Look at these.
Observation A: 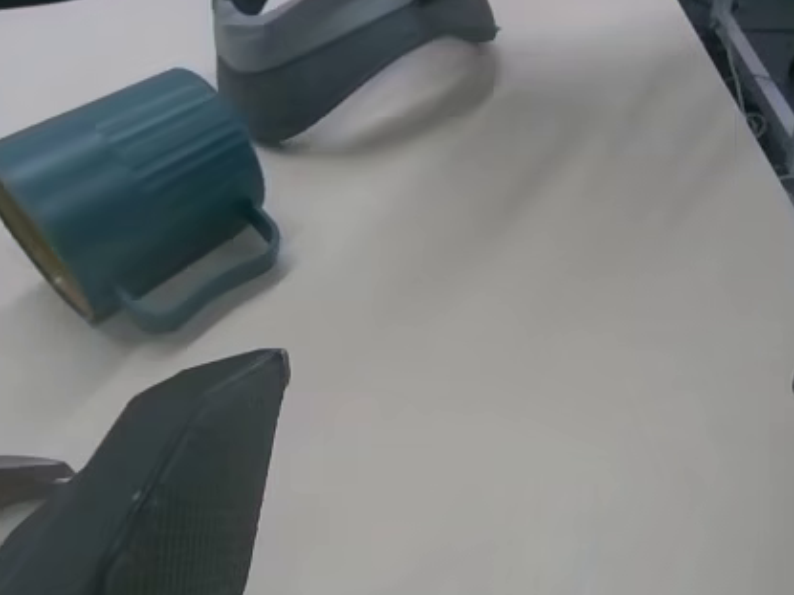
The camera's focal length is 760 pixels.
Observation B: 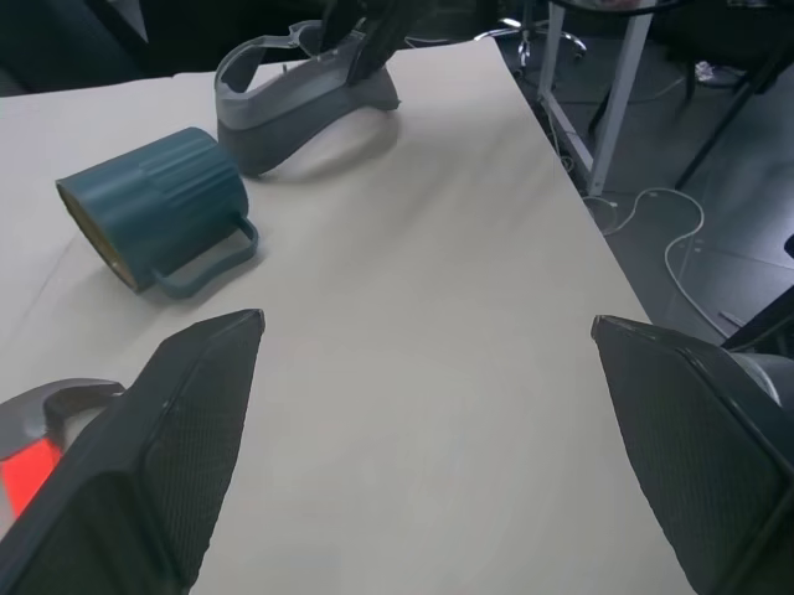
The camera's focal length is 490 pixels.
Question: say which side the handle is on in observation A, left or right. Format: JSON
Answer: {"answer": "left"}

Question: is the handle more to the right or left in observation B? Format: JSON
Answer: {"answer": "left"}

